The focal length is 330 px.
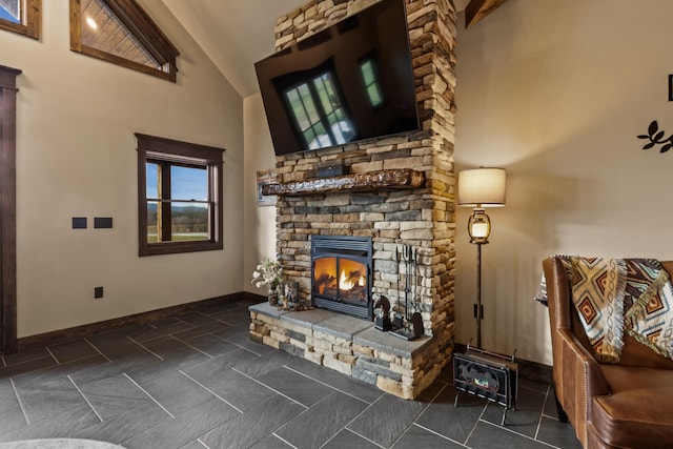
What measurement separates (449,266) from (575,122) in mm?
1425

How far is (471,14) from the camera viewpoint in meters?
2.79

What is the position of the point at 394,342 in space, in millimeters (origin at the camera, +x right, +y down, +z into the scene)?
(427, 863, 2416)

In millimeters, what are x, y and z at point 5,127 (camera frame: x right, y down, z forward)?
(-2992, -875, 2984)

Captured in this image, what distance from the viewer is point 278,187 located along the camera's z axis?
10.9 feet

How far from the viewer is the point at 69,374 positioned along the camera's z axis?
2.62 metres

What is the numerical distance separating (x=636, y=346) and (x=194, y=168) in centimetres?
476

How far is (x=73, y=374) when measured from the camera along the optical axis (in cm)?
262

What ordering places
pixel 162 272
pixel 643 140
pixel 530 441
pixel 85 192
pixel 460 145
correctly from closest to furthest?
pixel 530 441
pixel 643 140
pixel 460 145
pixel 85 192
pixel 162 272

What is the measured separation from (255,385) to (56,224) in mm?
2609

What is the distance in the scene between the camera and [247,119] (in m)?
4.86

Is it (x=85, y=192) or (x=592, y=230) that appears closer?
(x=592, y=230)

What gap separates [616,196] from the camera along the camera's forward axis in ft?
7.50

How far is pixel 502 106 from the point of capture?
272 centimetres

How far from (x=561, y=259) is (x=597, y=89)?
1.27m

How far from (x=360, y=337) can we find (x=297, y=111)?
2175mm

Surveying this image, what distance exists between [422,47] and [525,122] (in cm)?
101

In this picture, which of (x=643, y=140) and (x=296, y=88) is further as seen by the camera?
(x=296, y=88)

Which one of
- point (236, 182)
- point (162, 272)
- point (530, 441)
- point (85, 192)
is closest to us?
point (530, 441)

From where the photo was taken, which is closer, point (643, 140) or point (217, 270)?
point (643, 140)

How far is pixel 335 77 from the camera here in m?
2.88

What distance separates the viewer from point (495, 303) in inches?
110

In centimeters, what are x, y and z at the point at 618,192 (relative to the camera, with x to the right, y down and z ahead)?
(195, -22, 228)
